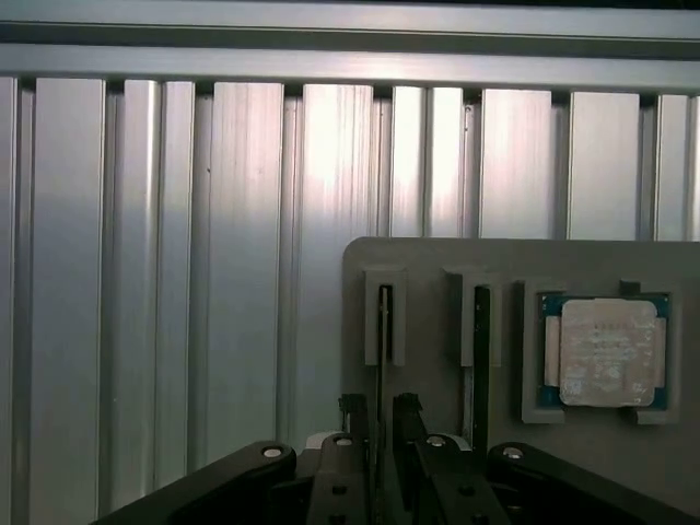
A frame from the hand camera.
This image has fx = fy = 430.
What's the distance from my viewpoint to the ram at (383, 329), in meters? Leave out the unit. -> 0.158
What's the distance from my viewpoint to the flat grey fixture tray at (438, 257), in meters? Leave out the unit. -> 0.185
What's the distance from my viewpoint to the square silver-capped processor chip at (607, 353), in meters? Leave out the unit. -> 0.170
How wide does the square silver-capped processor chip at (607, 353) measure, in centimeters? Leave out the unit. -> 3.9
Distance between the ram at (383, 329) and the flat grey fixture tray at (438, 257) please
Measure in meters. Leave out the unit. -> 0.046
